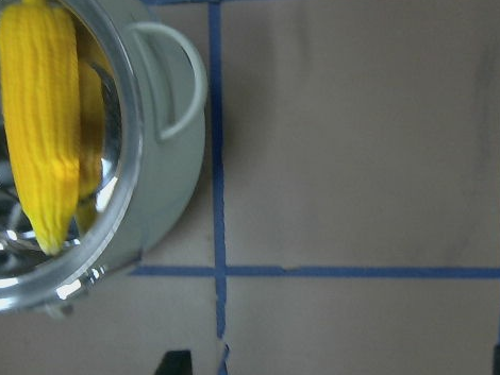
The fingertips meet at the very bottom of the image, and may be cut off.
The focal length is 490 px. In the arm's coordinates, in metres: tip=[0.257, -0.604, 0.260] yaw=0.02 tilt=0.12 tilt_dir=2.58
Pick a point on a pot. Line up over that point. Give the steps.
Pot: pixel (162, 191)
Going straight down, the gripper lands at: (350, 237)
Gap right in the image ≈ -0.125 m
Gap up in the image ≈ 0.047 m
Image right, in the arm's axes = (cos(yaw), sin(yaw)) = (cos(0.02), sin(0.02)) = (1.000, 0.020)
Image up, in the arm's axes = (-sin(yaw), cos(yaw)) = (-0.020, 1.000)
Move = gap right · image right + gap up · image up = -0.125 · (1.000, 0.020) + 0.047 · (-0.020, 1.000) = (-0.126, 0.044) m
Goal = tip + move = (0.257, -0.604) + (-0.126, 0.044) = (0.131, -0.560) m
Length of the move = √((-0.126)² + 0.044²) = 0.133 m
Already lined up (within 0.02 m)? 0.133 ≥ 0.02, so no
